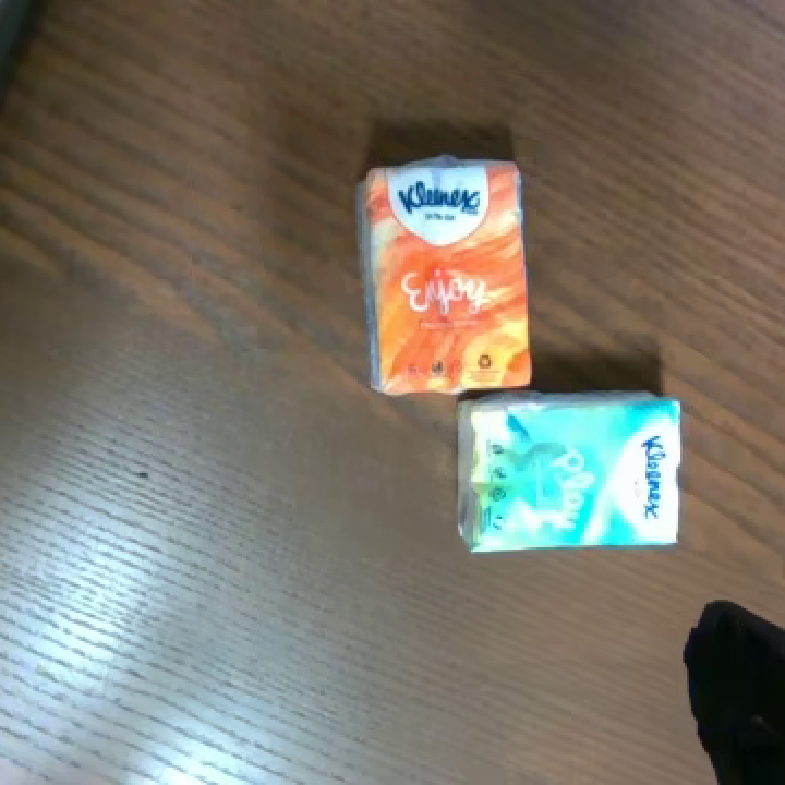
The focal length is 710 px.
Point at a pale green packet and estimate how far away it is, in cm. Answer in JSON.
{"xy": [568, 456], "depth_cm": 23.6}
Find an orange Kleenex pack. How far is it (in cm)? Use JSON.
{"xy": [441, 203], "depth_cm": 22.9}
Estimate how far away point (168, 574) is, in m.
0.26
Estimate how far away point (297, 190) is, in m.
0.25
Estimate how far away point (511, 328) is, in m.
0.24
